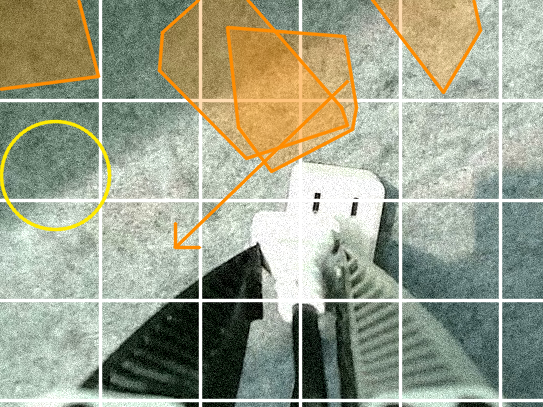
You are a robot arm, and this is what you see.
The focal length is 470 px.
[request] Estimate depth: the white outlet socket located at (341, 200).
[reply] Maybe 0.159m.
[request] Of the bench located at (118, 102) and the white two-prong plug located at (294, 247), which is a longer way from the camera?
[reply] Looks like the bench.
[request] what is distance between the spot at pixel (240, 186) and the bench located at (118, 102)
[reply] They're about 0.049m apart.
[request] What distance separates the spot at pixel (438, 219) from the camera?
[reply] It's about 0.162m away.
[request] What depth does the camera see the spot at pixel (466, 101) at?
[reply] About 0.153m from the camera.
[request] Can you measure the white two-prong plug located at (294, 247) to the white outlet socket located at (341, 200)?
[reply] Estimated: 0.035m.
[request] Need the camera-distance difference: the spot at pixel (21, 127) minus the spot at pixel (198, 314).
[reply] 0.060m farther.
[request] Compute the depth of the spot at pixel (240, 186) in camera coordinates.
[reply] 0.164m or so.
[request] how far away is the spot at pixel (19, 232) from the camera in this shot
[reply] It's 0.172m away.
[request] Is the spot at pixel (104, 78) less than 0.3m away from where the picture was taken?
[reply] yes
